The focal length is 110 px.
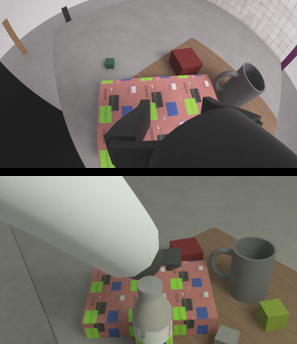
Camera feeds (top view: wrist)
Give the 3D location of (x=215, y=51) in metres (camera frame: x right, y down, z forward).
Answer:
(0.204, -0.096, 0.295)

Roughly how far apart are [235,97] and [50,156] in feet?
2.461

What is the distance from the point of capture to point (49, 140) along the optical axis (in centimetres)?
40.2

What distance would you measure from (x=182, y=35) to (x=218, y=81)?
0.200 metres

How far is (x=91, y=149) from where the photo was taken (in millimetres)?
155

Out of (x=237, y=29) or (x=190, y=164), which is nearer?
(x=190, y=164)

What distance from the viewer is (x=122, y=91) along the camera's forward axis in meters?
0.176

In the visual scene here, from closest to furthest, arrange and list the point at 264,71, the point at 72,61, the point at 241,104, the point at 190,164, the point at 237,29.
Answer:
the point at 190,164 < the point at 241,104 < the point at 72,61 < the point at 264,71 < the point at 237,29

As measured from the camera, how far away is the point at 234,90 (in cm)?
16.7

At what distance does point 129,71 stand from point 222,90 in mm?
200

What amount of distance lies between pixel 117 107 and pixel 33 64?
247.7cm

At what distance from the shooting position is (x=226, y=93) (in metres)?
0.190

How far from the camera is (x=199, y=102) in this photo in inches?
6.80

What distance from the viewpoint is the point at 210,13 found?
0.473m

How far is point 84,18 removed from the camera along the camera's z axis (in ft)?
1.221

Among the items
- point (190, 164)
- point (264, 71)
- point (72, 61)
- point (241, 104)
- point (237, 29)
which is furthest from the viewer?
point (237, 29)

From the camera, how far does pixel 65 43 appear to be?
287 millimetres

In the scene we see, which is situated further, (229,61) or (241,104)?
(229,61)

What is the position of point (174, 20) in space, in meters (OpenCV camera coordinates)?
(0.095, -0.233, 0.368)

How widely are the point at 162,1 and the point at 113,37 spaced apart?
38.3 cm

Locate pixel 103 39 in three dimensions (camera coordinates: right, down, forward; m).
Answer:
(-0.129, -0.128, 0.294)

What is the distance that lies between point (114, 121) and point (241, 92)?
21.4 cm

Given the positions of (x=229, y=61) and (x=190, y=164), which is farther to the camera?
(x=229, y=61)
